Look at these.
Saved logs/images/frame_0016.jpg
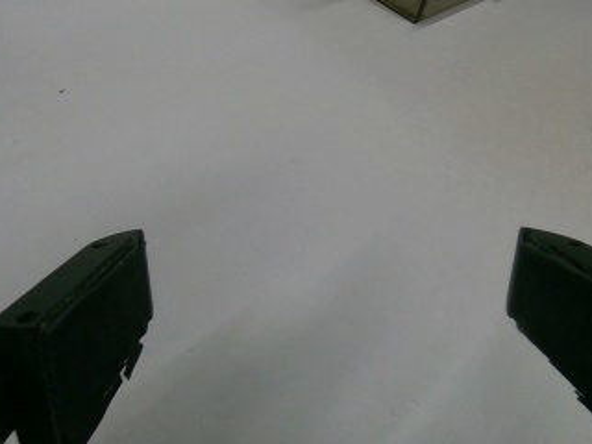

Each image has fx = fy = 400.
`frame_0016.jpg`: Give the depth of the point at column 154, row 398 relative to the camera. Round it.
about 11 cm
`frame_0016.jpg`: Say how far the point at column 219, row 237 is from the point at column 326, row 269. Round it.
about 4 cm
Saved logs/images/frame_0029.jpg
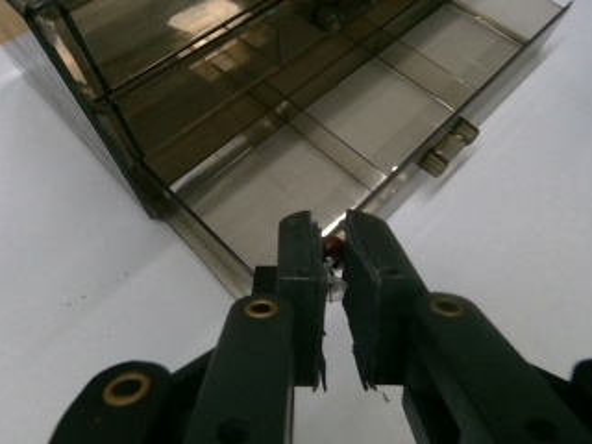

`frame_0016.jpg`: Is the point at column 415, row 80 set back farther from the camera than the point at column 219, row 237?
yes
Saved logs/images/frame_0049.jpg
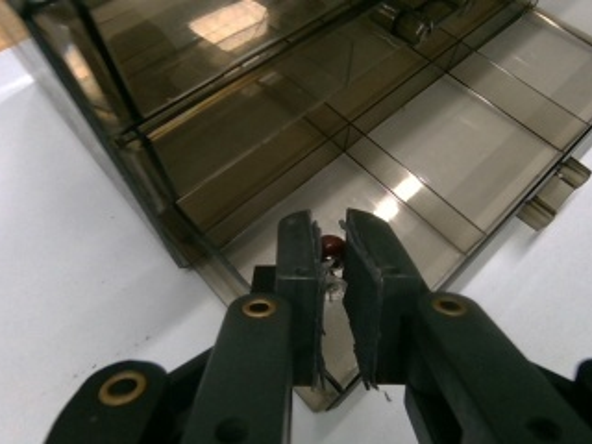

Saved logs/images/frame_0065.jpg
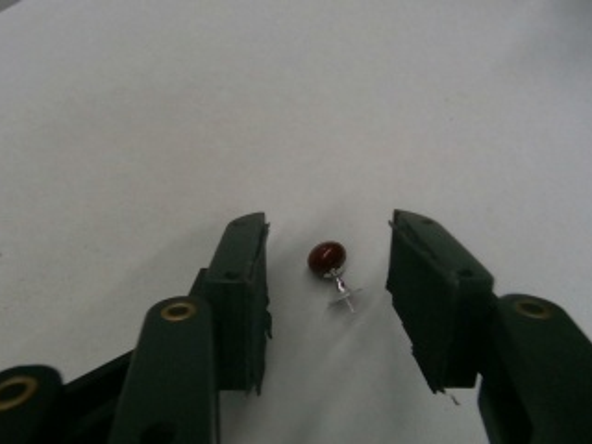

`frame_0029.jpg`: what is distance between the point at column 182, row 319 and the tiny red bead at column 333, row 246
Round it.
about 9 cm
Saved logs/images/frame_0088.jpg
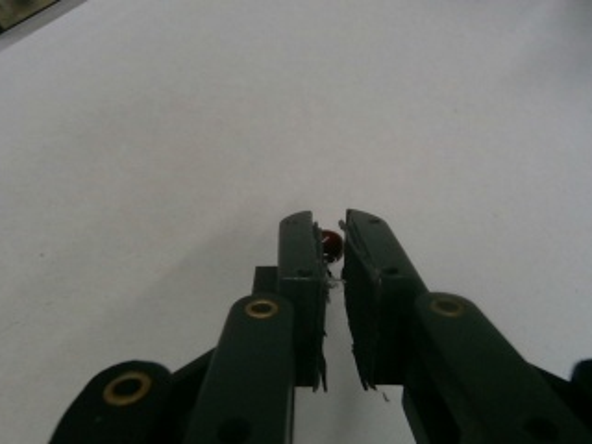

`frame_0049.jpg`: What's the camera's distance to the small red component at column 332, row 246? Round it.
about 9 cm
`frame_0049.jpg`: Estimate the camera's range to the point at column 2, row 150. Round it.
about 17 cm
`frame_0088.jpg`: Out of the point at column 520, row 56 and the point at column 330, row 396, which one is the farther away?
the point at column 520, row 56
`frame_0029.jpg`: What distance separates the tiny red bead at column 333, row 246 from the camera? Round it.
about 9 cm
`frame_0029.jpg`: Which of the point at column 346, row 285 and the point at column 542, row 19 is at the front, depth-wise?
the point at column 346, row 285
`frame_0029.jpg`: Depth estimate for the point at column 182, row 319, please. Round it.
about 16 cm
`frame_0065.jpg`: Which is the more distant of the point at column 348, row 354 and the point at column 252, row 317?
the point at column 348, row 354
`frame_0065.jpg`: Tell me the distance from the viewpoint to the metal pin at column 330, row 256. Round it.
about 11 cm
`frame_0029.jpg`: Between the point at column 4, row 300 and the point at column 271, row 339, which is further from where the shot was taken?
the point at column 4, row 300
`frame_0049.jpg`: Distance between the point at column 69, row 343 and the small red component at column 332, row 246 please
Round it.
about 10 cm
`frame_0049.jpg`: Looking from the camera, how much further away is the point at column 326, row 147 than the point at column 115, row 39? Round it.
about 9 cm
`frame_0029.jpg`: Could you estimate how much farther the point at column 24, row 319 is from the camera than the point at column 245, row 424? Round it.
about 11 cm
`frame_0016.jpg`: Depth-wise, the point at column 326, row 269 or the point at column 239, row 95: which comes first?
the point at column 326, row 269
